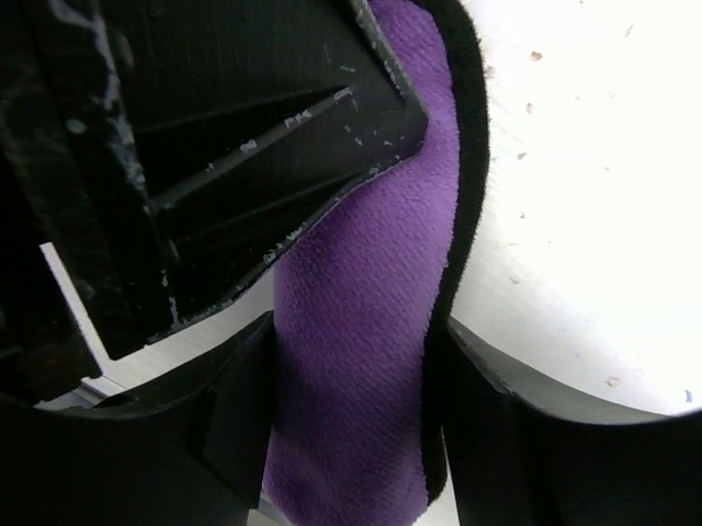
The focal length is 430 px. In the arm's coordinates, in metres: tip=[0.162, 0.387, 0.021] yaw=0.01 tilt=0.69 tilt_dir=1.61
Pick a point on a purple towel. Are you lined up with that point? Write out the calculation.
Purple towel: pixel (366, 285)
Where the gripper would land if lowered vertically: (355, 321)
Gap right in the image ≈ 0.004 m
Gap up in the image ≈ 0.021 m
Image right, in the arm's axes = (cos(yaw), sin(yaw)) = (cos(0.01), sin(0.01)) = (1.000, 0.010)
Image up, in the arm's axes = (-sin(yaw), cos(yaw)) = (-0.010, 1.000)
Move = gap right × image right + gap up × image up = 0.004 × (1.000, 0.010) + 0.021 × (-0.010, 1.000) = (0.004, 0.021) m
Target = tip + move = (0.162, 0.387) + (0.004, 0.021) = (0.166, 0.408) m
Length of the move = √(0.004² + 0.021²) = 0.021 m
Lined up (within 0.02 m)? 0.021 ≥ 0.02, so no
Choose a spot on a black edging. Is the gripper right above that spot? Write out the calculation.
Black edging: pixel (454, 24)
Where the gripper would land if lowered vertically: (355, 321)
Gap right in the image ≈ 0.027 m
Gap up in the image ≈ 0.086 m
Image right, in the arm's axes = (cos(yaw), sin(yaw)) = (cos(0.01), sin(0.01)) = (1.000, 0.010)
Image up, in the arm's axes = (-sin(yaw), cos(yaw)) = (-0.010, 1.000)
Move = gap right × image right + gap up × image up = 0.027 × (1.000, 0.010) + 0.086 × (-0.010, 1.000) = (0.026, 0.086) m
Target = tip + move = (0.162, 0.387) + (0.026, 0.086) = (0.188, 0.473) m
Length of the move = √(0.026² + 0.086²) = 0.090 m
Lined up (within 0.02 m)? 0.090 ≥ 0.02, so no
